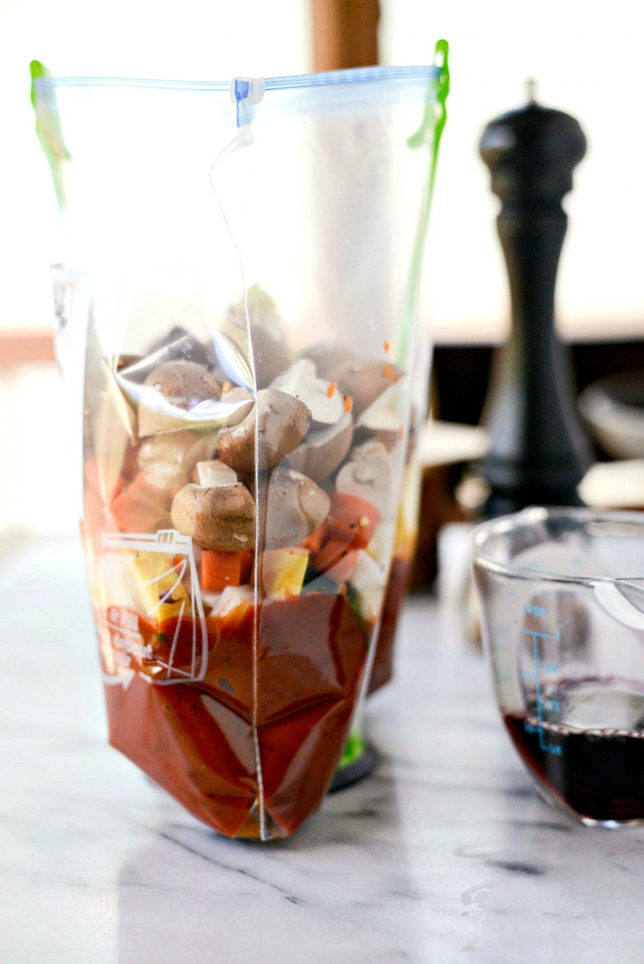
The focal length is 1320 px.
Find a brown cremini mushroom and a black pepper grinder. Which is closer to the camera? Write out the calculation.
Brown cremini mushroom: pixel (269, 430), depth: about 45.8 cm
Black pepper grinder: pixel (532, 344), depth: about 64.9 cm
Depths: 45.8 < 64.9
Answer: brown cremini mushroom
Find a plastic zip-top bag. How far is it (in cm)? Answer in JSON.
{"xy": [241, 406], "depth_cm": 45.9}
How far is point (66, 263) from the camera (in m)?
0.50
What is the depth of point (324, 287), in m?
0.49
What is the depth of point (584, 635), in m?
0.49
